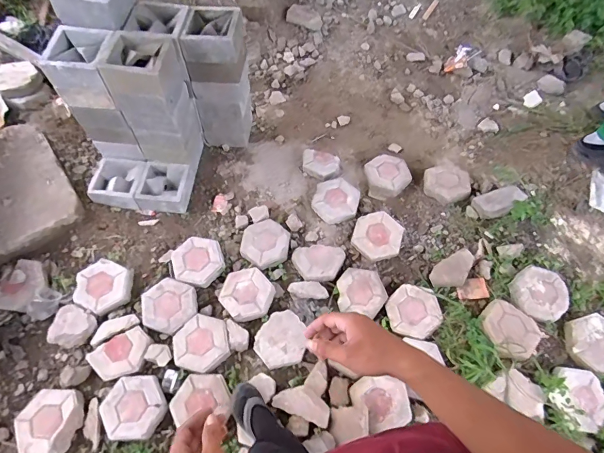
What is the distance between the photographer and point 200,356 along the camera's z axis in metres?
1.425

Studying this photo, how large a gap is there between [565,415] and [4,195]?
7.524 feet

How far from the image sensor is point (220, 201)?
1.760 metres

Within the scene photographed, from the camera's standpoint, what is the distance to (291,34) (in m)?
2.204

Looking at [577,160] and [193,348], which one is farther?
[577,160]

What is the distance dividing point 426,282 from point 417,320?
0.184 metres

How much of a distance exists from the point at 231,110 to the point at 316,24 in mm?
919

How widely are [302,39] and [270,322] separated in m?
1.606

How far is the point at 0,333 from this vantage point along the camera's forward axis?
148.2 centimetres

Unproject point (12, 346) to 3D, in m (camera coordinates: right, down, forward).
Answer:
(-1.077, 0.446, 1.465)

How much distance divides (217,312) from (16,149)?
1.167m

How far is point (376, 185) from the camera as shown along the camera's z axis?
1774 mm

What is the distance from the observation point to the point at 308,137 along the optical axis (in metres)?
1.925

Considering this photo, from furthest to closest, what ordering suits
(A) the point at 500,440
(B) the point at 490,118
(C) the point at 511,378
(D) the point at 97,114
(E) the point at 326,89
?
(E) the point at 326,89, (B) the point at 490,118, (D) the point at 97,114, (C) the point at 511,378, (A) the point at 500,440

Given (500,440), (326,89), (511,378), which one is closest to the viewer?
(500,440)

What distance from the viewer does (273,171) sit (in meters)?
1.832

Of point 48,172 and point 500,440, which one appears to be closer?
point 500,440

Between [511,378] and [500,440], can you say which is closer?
[500,440]

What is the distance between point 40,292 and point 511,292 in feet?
6.031

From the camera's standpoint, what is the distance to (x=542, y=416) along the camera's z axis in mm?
1290

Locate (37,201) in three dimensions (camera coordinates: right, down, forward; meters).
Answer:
(-1.095, -0.106, 1.627)

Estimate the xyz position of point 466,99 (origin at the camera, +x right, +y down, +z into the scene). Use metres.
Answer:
(0.860, -0.665, 1.995)

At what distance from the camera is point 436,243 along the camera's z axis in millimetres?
1629
